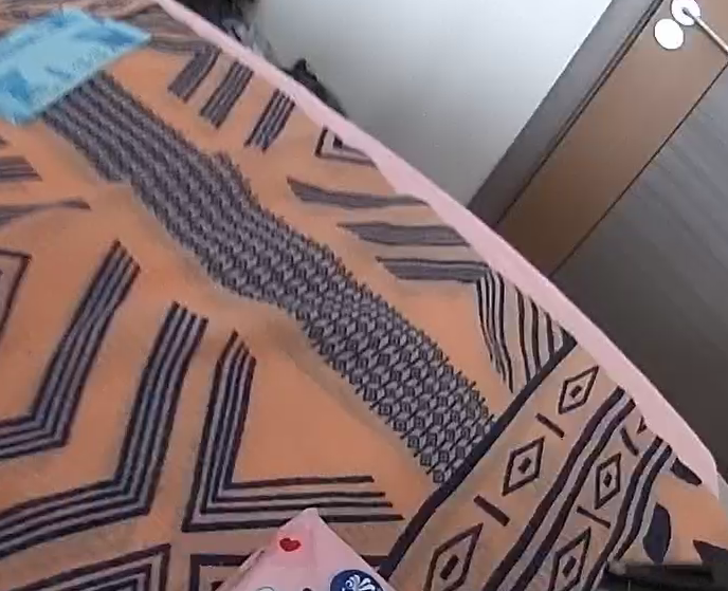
Of the two, the point at (406, 216) and the point at (649, 160), which is closest to the camera?
Options: the point at (406, 216) | the point at (649, 160)
the point at (406, 216)
What's the depth of the blue packet at (42, 60) in this frame?
Options: 147 mm | 569 mm | 1119 mm | 289 mm
289 mm
The orange patterned blanket at (12, 309) to the point at (72, 331), how far? Roughly is fine.
21 mm
The orange patterned blanket at (12, 309) — depth?
Options: 371 mm | 183 mm
183 mm
